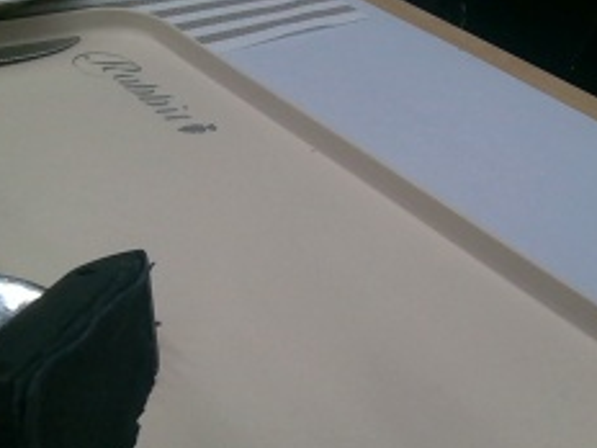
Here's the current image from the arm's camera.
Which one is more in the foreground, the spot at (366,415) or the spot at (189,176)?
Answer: The spot at (366,415) is the nearer one.
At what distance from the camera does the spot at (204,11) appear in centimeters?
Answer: The camera is 42.5 cm from the spot at (204,11).
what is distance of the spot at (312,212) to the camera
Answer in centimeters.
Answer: Around 26.6 cm.
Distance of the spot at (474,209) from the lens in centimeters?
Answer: 29.3 cm or so.
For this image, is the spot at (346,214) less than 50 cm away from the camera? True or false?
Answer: True
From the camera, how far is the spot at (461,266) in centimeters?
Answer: Depth: 25.4 cm.
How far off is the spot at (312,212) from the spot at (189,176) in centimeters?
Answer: About 6.1 cm.
